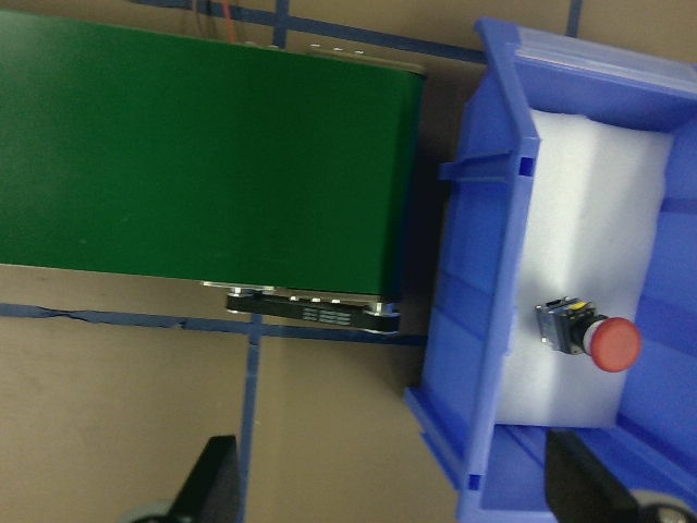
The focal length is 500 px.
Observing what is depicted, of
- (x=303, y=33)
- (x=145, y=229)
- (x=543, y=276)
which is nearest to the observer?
(x=145, y=229)

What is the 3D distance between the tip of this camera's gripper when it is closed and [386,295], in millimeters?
191

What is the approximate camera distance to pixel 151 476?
41.2 centimetres

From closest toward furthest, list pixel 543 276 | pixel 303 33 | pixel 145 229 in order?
pixel 145 229, pixel 303 33, pixel 543 276

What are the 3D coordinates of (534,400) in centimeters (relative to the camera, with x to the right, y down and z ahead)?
(15.0, 11.9, 42.2)

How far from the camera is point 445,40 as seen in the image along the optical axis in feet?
1.313

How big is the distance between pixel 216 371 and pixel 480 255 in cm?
23.0

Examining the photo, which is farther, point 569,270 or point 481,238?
point 569,270

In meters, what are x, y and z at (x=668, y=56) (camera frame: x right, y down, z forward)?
(0.273, -0.176, 0.436)

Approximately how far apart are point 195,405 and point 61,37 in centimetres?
27.9

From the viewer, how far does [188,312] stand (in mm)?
398

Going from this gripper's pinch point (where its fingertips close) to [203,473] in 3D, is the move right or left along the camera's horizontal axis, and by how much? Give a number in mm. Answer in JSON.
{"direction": "left", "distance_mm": 48}

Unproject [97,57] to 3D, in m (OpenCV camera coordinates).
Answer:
(-0.154, -0.121, 0.300)

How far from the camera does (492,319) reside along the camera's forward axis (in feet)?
0.956

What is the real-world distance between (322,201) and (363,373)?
167mm

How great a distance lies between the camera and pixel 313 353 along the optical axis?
1.373 feet

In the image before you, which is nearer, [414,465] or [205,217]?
[205,217]

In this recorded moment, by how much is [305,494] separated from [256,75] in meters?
0.341

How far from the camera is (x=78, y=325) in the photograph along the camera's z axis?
1.265 feet

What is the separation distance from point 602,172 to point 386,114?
19.5 centimetres

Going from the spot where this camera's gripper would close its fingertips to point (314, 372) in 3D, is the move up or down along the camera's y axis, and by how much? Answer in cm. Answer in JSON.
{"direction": "down", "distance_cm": 3.5}

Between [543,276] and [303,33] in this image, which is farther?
[543,276]

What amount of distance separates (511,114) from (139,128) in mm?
224

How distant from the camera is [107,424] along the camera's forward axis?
0.400 metres

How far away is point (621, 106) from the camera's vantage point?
383 millimetres

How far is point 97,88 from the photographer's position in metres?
0.303

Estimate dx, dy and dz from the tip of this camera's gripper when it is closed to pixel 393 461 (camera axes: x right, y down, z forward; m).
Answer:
(0.023, 0.119, 0.285)
